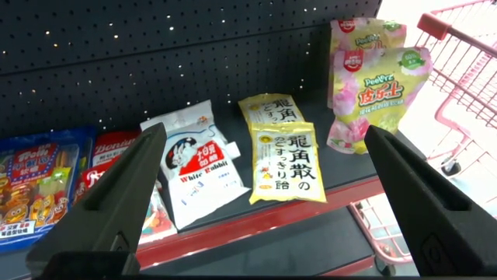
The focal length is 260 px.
the yellow bag located at (285, 163) physical width:
12.2cm.
distance camera to the yellow bag located at (285, 163):
47.8cm.
